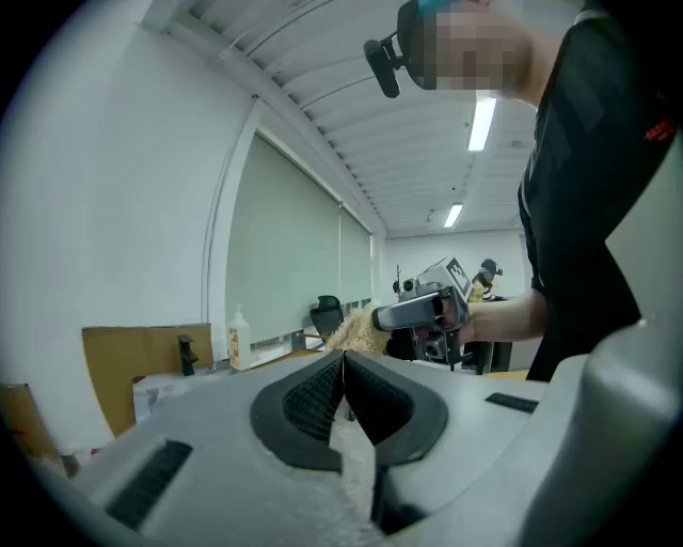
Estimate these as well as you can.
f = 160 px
**distance from camera to the scrubber seen at <356, 333>, in metres? Round it. Return JSON.**
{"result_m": 0.2}

**Which sits closer to the camera, point <351, 301> or point <227, 192>, in this frame? Return JSON.**
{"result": "point <227, 192>"}

**Of point <368, 217> and point <332, 325>, which one is farther from the camera? Return JSON.**
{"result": "point <368, 217>"}

**Point <199, 270> and point <339, 161>: how much farther off is the second one, in metres? Round it. Return JSON.**
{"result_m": 1.6}

**how far between point <351, 301> and the scrubber seen at <356, 333>
(Unit: metres) Round it. Return JSON.**
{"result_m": 2.6}

**I'd like the distance from the camera to point <472, 152>. (Unit: metres) Round it. Return JSON.**
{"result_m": 1.7}

